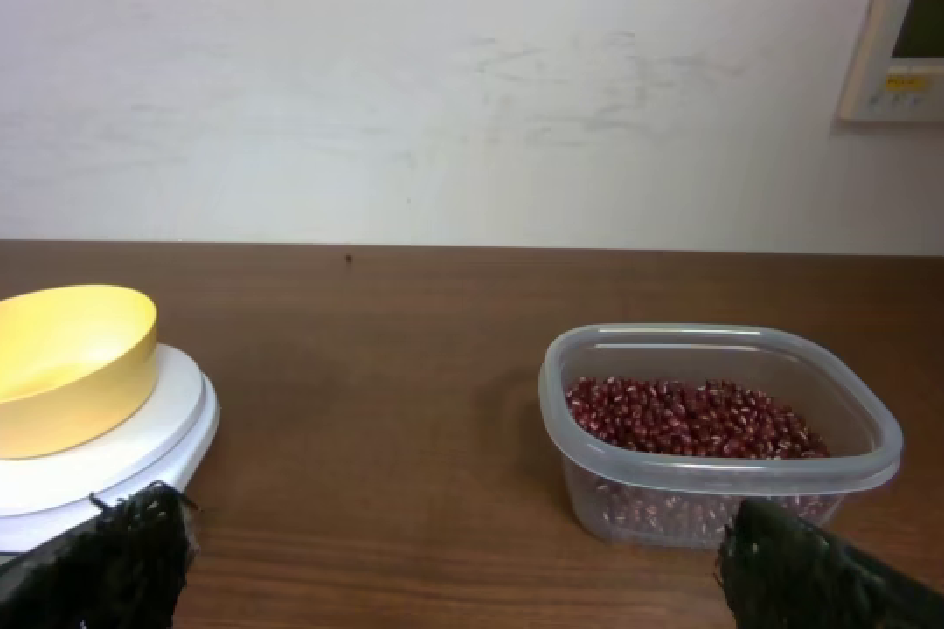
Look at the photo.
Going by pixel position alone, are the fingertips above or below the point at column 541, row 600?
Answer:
above
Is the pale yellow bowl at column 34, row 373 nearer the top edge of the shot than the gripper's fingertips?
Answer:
yes
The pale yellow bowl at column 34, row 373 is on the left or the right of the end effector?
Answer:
left
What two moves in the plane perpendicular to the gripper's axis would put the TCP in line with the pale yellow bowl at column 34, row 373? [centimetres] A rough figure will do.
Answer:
left: 26, then down: 11
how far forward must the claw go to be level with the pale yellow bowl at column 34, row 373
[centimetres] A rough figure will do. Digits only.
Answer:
22
